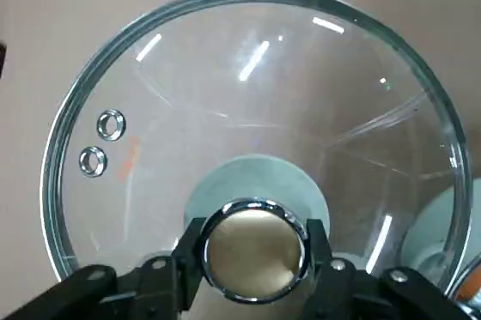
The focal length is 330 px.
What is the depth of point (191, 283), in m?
0.119
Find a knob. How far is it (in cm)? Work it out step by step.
Pixel: (253, 250)
Endpoints: (255, 199), (255, 302)
Size in the image = 302 - 199 = 103 px
Physical size ≈ 3.7 cm
Depth = focal length * physical size / size in the image = 330 * 3.7 / 103 = 11.9 cm
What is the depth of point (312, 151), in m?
0.395
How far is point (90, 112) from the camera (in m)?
0.184
